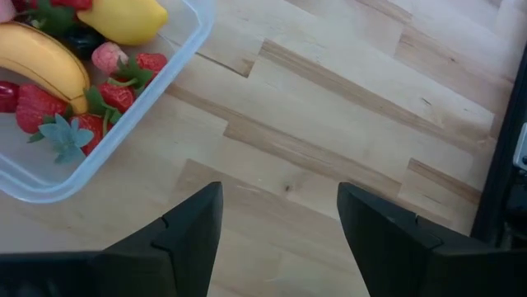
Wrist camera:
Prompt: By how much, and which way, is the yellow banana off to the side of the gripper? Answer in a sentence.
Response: That's 165 mm to the left.

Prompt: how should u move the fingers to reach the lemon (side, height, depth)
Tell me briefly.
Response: 113 mm to the left, 77 mm up and 121 mm forward.

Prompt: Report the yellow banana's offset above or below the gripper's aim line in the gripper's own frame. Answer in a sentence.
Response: Go 47 mm up.

